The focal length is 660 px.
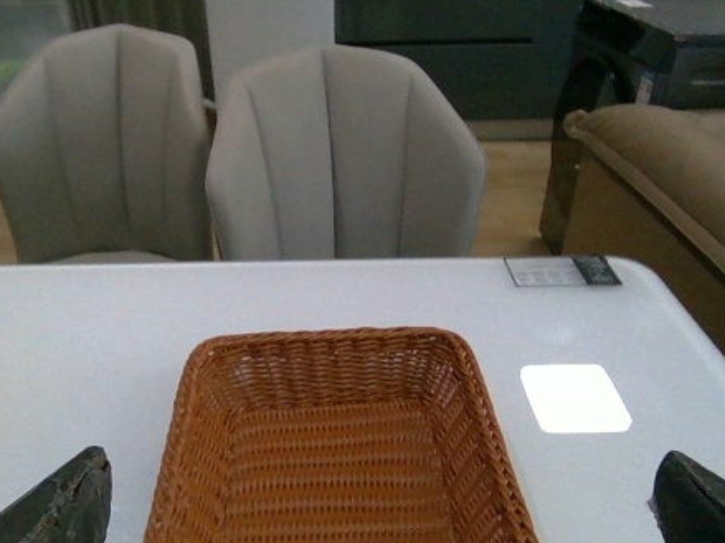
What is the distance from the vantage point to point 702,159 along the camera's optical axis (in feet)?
4.074

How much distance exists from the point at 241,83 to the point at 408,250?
389 mm

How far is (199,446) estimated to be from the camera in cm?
47.9

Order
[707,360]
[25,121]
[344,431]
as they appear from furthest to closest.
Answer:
[25,121] → [707,360] → [344,431]

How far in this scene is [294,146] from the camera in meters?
1.095

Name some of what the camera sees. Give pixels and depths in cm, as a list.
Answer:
- basket [345,342]: 57.0 cm

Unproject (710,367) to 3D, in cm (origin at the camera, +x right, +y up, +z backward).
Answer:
(36.2, -10.0, -69.3)

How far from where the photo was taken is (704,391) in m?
0.657

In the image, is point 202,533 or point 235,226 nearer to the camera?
point 202,533

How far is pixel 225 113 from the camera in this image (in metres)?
1.081

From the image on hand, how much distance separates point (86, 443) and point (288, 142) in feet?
2.186

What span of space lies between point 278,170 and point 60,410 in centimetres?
61.4

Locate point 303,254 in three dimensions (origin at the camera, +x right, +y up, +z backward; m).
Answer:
(-0.105, 0.027, -1.152)

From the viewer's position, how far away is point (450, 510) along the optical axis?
480 millimetres

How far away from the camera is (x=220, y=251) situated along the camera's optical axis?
1.065 m

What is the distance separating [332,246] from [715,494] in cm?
106.9

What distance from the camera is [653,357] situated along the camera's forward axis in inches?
27.56

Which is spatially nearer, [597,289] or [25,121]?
[597,289]
